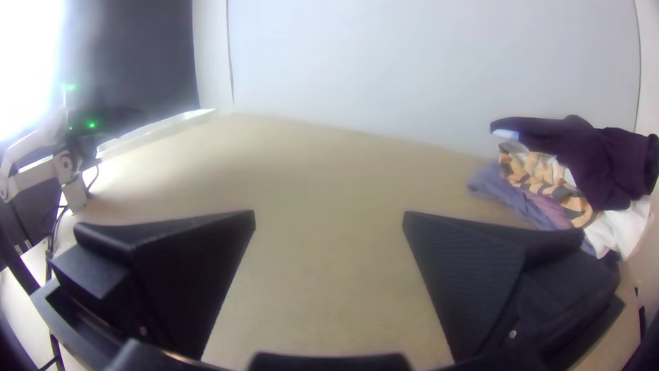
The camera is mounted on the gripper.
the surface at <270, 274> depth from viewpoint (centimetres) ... 24
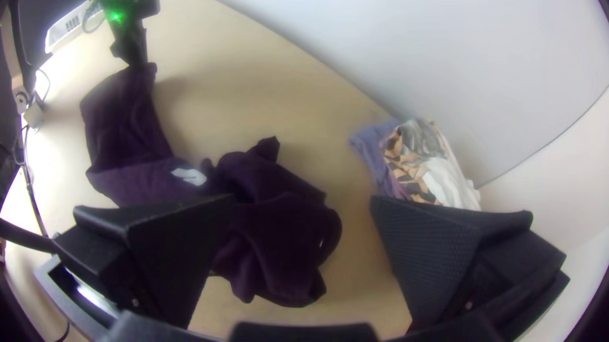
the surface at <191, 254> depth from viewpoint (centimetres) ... 6
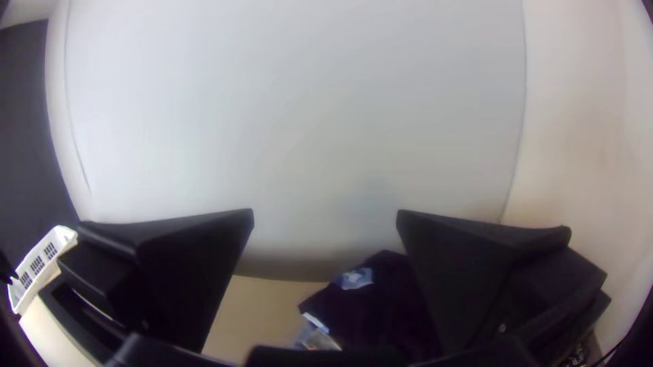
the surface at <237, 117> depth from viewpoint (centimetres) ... 53
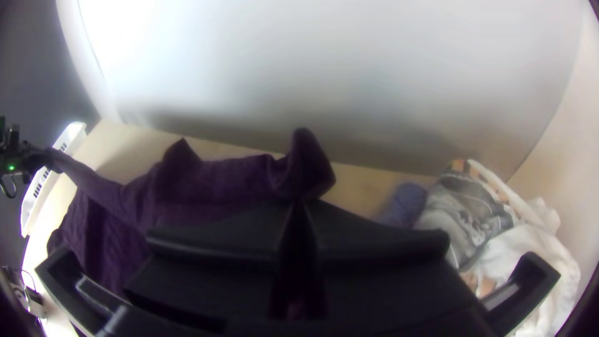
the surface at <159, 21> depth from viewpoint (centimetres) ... 45
